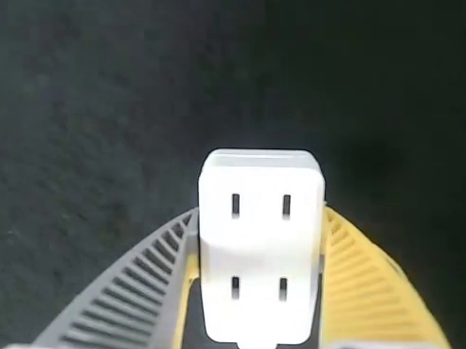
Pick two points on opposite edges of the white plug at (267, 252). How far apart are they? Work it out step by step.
Actual span ≈ 3.1 cm
Edge pixels: (201, 252), (318, 252)
Span in pixels = 318 - 201 = 117 px
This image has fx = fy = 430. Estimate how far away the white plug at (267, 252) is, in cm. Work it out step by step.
Distance from the camera = focal length × actual span / span in pixels = 430 × 3.1 / 117 = 11.4 cm
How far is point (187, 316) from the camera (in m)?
0.151
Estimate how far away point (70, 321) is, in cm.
8.2
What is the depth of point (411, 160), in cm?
13.2
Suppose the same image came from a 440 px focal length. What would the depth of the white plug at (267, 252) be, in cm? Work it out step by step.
Distance from the camera = focal length × actual span / span in pixels = 440 × 3.1 / 117 = 11.7 cm
